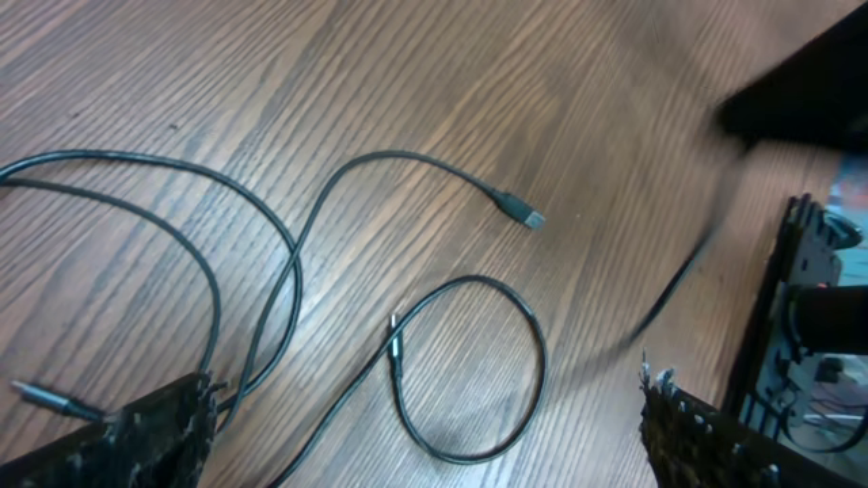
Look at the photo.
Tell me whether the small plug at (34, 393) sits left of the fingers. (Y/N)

Y

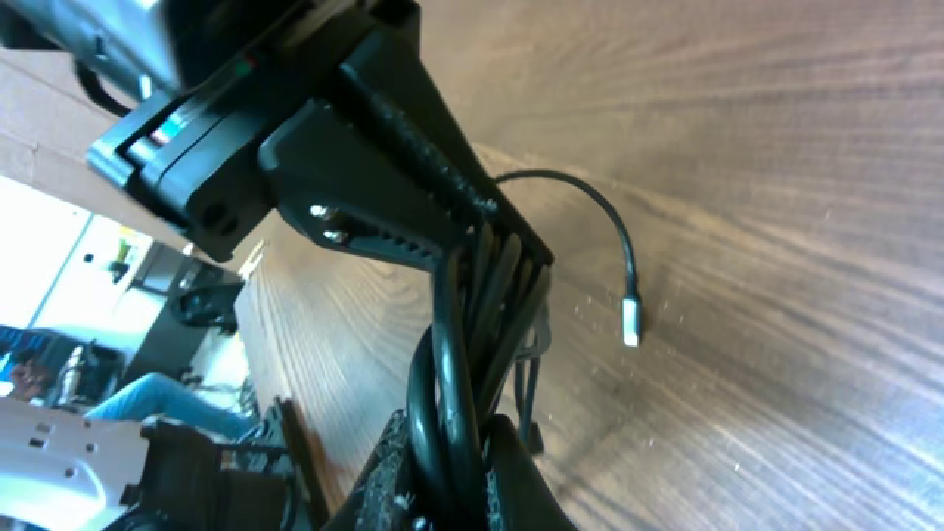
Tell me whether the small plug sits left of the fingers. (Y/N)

N

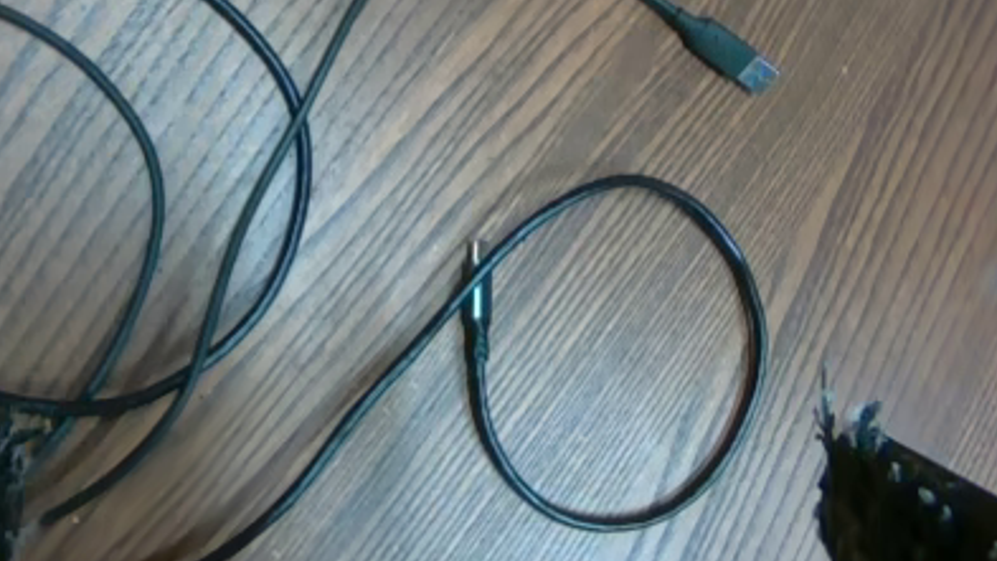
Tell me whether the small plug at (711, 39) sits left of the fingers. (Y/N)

N

